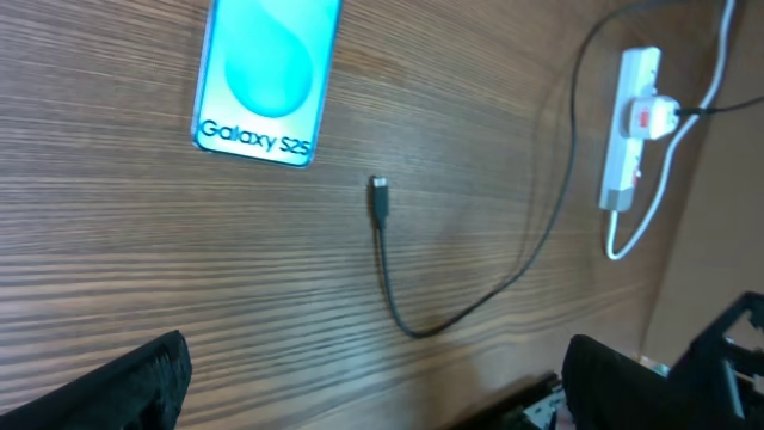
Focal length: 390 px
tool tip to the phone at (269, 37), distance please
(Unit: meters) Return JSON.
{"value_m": 0.19}
